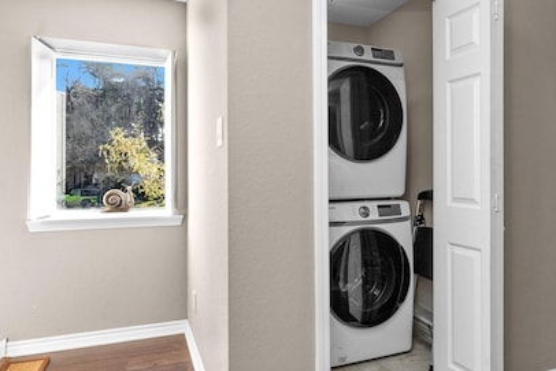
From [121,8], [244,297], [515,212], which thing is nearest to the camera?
[244,297]

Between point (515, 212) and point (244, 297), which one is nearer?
point (244, 297)

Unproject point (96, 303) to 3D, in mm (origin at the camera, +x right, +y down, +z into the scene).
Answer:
(-1290, 850, 3302)

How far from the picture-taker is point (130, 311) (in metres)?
3.37

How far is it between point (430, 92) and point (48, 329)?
3.17 meters

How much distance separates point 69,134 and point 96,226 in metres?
0.75

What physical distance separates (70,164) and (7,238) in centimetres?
66

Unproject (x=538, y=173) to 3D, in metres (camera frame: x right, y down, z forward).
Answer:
(1.46, -0.07, 2.27)

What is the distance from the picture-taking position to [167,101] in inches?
139

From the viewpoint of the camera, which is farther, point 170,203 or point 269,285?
point 170,203

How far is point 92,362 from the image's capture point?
3.00 meters

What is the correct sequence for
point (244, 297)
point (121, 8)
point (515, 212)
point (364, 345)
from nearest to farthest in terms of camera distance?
point (244, 297) → point (515, 212) → point (364, 345) → point (121, 8)

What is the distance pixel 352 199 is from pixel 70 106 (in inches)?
88.9

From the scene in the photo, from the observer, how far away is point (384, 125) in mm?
2818

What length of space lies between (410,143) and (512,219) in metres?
1.23

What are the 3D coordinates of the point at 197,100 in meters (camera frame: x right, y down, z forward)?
(-0.48, -0.52, 2.72)

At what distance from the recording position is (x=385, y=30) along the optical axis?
3552mm

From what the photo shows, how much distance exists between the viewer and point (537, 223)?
2.27m

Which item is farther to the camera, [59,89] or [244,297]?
[59,89]

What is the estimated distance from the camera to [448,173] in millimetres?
2099

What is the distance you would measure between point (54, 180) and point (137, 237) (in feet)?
2.47

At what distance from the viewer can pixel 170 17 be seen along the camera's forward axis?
340 cm

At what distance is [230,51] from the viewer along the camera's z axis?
1776mm
